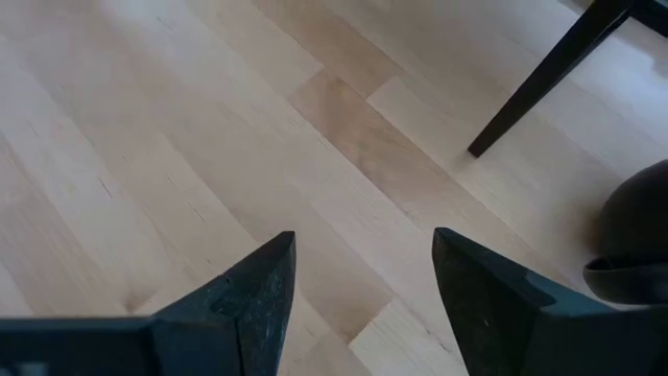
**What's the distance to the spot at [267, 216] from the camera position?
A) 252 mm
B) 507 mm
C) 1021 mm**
A

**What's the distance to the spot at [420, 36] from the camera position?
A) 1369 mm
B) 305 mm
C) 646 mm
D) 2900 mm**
B

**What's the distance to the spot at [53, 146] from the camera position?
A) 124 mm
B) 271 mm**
B

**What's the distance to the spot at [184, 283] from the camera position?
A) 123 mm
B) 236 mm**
B

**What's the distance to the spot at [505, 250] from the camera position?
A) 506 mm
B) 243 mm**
B

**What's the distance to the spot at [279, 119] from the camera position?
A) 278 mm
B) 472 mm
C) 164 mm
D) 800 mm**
A

